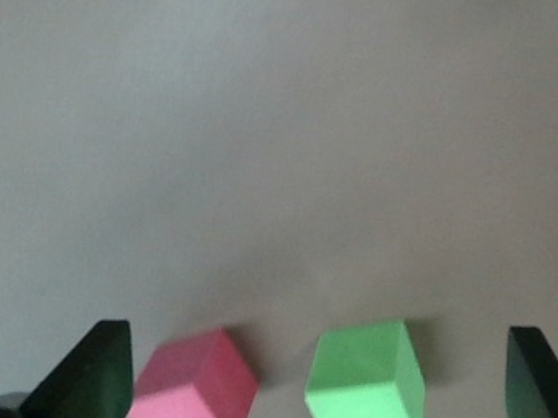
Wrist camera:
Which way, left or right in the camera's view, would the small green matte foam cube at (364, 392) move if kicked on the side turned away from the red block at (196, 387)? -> Left
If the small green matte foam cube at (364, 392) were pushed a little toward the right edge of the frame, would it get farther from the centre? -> Yes
